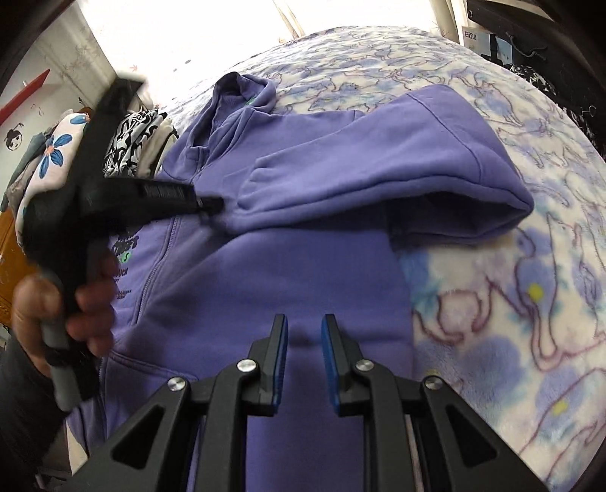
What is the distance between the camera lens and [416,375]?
0.110 m

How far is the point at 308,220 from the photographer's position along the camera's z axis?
0.164 m

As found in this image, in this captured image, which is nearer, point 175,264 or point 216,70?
point 175,264

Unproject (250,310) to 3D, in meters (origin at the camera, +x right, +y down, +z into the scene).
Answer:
(-0.036, 0.034, 0.151)

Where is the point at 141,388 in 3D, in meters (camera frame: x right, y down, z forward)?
(-0.132, 0.104, 0.131)

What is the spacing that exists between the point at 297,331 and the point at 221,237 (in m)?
0.122

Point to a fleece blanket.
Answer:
(511, 303)

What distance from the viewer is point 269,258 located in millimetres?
161

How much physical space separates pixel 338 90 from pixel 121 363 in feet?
1.530

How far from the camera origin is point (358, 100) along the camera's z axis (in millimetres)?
279

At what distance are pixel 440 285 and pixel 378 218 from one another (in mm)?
61

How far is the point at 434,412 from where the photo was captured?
49 mm

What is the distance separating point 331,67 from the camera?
375 mm

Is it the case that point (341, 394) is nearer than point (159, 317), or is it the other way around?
point (341, 394)

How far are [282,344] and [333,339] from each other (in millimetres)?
22

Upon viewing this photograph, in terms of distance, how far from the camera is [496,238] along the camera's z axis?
0.121 metres

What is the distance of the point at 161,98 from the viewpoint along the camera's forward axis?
1020mm

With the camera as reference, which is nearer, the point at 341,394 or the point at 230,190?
the point at 341,394
